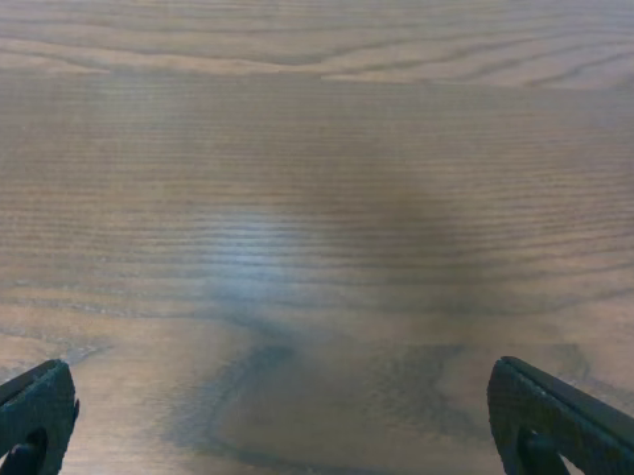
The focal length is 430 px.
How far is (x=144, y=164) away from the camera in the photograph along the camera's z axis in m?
0.229

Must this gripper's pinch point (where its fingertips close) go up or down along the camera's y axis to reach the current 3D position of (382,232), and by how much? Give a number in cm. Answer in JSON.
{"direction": "up", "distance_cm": 3.7}

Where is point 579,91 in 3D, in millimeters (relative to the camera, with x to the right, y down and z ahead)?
(180, -101, 313)

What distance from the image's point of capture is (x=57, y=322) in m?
0.179

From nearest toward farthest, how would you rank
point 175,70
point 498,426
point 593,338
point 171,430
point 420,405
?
point 498,426 < point 171,430 < point 420,405 < point 593,338 < point 175,70

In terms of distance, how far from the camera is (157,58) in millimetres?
274

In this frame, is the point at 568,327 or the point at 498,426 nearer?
the point at 498,426

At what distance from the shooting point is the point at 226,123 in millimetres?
253

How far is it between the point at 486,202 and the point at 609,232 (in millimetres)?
68

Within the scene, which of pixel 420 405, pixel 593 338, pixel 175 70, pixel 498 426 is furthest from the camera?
pixel 175 70

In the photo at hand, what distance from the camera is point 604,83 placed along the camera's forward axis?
1.055 feet

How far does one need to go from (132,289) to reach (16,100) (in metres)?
0.151

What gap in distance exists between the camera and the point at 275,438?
17.0 centimetres

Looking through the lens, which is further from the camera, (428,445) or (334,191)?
(334,191)

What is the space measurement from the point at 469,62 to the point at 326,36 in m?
0.103

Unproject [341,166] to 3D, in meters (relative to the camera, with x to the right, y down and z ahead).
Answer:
(0.013, -0.040, 0.248)

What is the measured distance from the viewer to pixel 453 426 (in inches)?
7.25

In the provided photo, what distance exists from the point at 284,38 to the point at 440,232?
17.7cm

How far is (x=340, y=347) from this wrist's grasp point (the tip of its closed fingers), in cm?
10.2

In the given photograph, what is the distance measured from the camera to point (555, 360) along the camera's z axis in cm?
20.6

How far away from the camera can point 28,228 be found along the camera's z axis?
0.199m

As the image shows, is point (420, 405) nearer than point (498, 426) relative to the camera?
No

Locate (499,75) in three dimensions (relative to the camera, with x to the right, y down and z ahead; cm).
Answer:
(12.7, -11.3, 31.1)

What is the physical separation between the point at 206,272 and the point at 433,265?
0.113m

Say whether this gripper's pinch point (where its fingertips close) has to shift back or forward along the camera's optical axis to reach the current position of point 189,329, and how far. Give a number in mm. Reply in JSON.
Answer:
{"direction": "forward", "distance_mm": 93}

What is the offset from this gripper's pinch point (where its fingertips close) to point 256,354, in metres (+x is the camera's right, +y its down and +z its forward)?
(-0.017, 0.017, 0.092)

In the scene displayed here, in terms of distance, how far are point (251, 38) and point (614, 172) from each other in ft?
0.812
